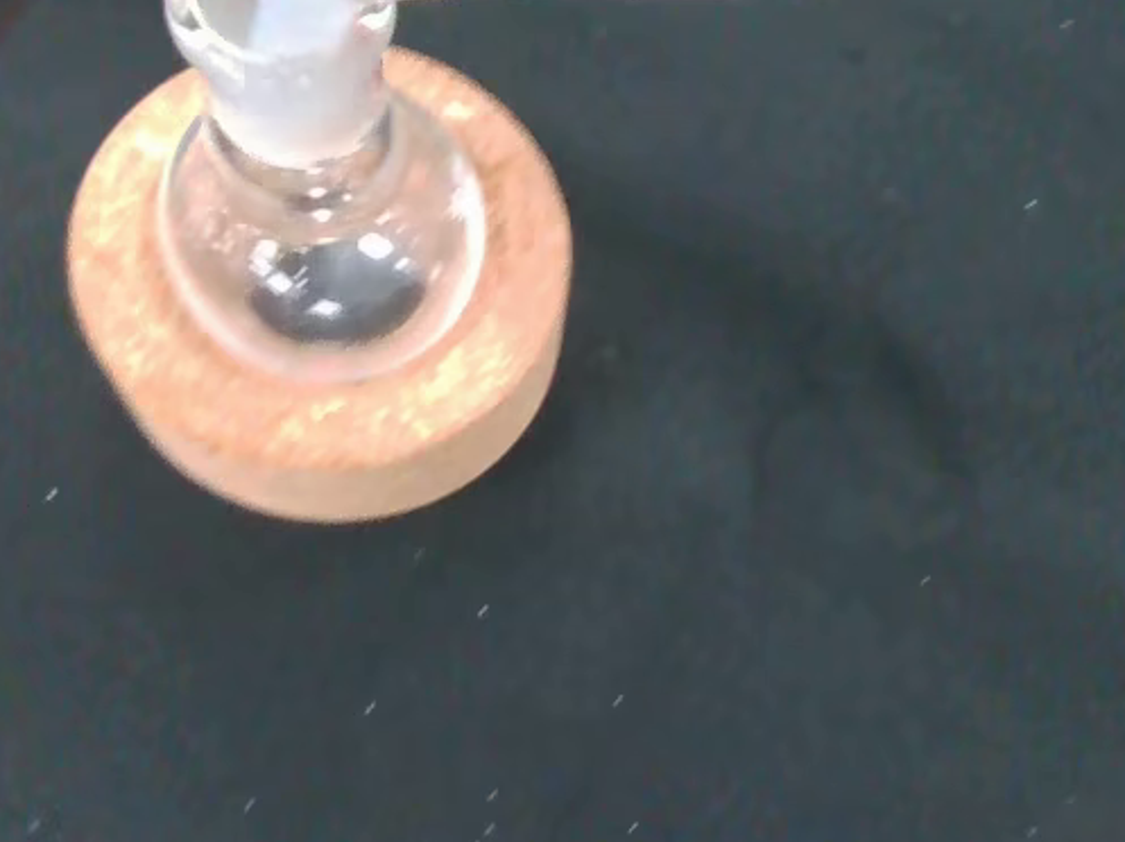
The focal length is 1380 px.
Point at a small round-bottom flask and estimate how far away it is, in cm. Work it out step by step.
Position in the image: (322, 220)
Endpoints: (180, 148), (469, 159)
Apparent size = √((469 − 180)² + (159 − 148)²) = 289 px
Physical size ≈ 4.4 cm
Depth = focal length × physical size ÷ apparent size = 1380 × 4.4 ÷ 289 = 21.0 cm
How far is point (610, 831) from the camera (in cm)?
22.4
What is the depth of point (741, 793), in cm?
22.9
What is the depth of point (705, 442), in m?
0.249
